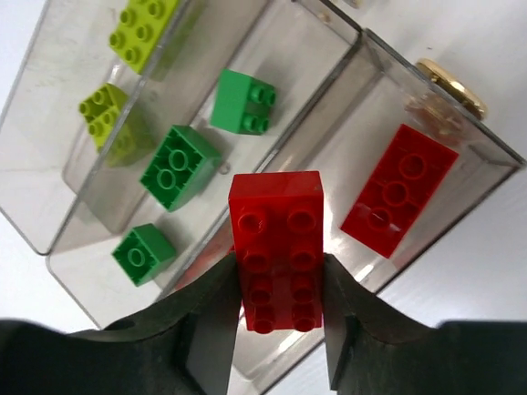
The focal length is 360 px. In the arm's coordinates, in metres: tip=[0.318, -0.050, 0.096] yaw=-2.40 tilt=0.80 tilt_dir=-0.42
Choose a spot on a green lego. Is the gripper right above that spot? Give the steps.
Green lego: pixel (245, 99)
Where the gripper would land: (281, 261)
Offset right in the picture ≈ -0.040 m
Offset up in the picture ≈ 0.075 m
Picture right, in the arm's axes = (cos(yaw), sin(yaw)) = (cos(-2.40), sin(-2.40)) = (-0.737, -0.675)
Picture up, in the arm's axes = (-sin(yaw), cos(yaw)) = (0.675, -0.737)
Move = offset right * picture right + offset up * picture up = -0.040 * (-0.737, -0.675) + 0.075 * (0.675, -0.737) = (0.080, -0.028) m
New position = tip + move = (0.318, -0.050) + (0.080, -0.028) = (0.398, -0.078) m
Distance to move = sqrt(0.080^2 + (-0.028)^2) = 0.085 m
Lined up (within 0.02 m)? 0.085 >= 0.02, so no
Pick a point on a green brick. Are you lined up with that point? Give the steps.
Green brick: pixel (184, 163)
Where the gripper would land: (281, 261)
Offset right in the picture ≈ -0.096 m
Offset up in the picture ≈ 0.040 m
Picture right, in the arm's axes = (cos(yaw), sin(yaw)) = (cos(-2.40), sin(-2.40)) = (-0.737, -0.675)
Picture up, in the arm's axes = (-sin(yaw), cos(yaw)) = (0.675, -0.737)
Move = offset right * picture right + offset up * picture up = -0.096 * (-0.737, -0.675) + 0.040 * (0.675, -0.737) = (0.098, 0.035) m
New position = tip + move = (0.318, -0.050) + (0.098, 0.035) = (0.416, -0.015) m
Distance to move = sqrt(0.098^2 + 0.035^2) = 0.104 m
Lined up (within 0.02 m)? 0.104 >= 0.02, so no
